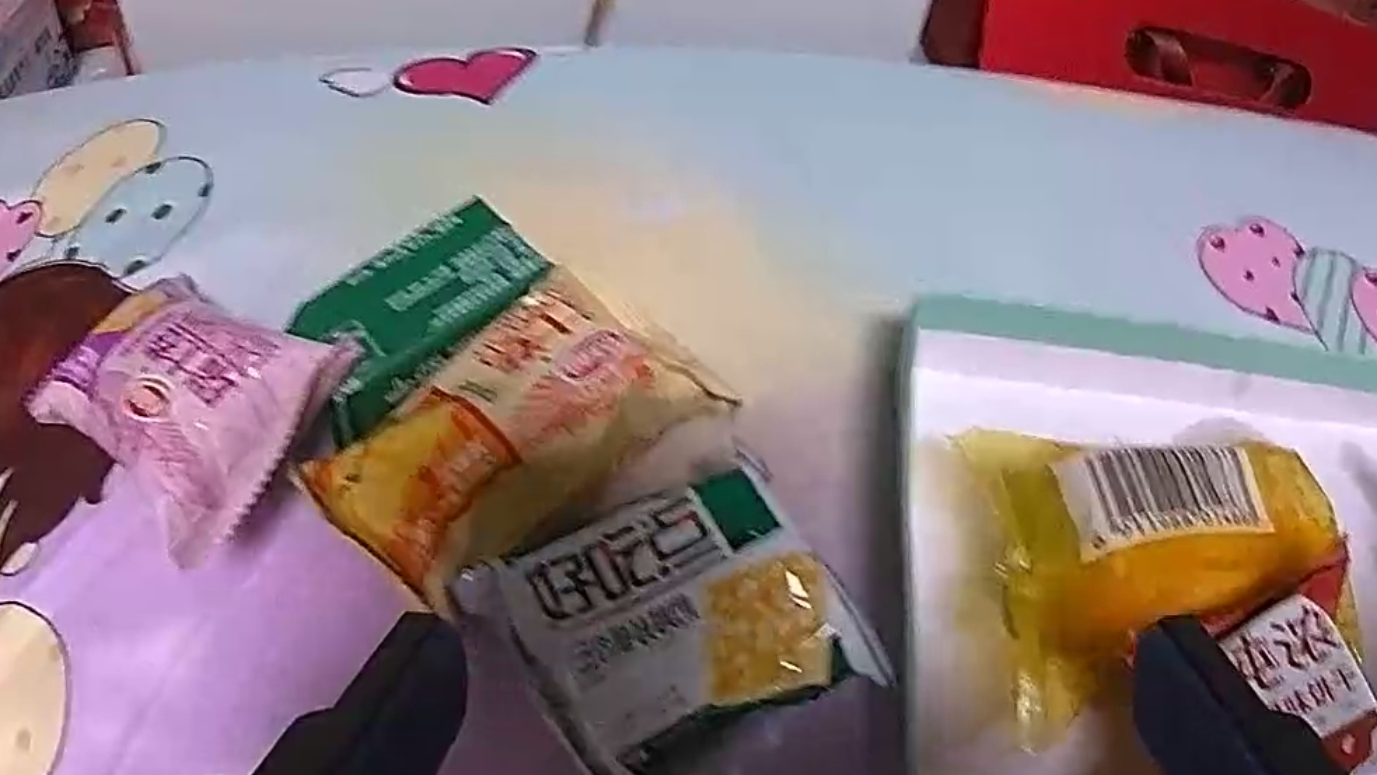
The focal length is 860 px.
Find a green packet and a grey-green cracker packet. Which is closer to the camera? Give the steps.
Green packet: at (418, 292), depth ≈ 21.0 cm
Grey-green cracker packet: at (668, 641), depth ≈ 16.5 cm
Compare the depths: 16.5 < 21.0
Closer to the camera: grey-green cracker packet
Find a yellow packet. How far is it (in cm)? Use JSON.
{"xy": [1163, 541], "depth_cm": 16.7}
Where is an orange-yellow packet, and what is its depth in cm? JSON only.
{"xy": [517, 430], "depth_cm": 17.5}
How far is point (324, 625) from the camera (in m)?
0.174
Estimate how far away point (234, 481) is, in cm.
15.6
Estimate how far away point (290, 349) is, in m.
0.173
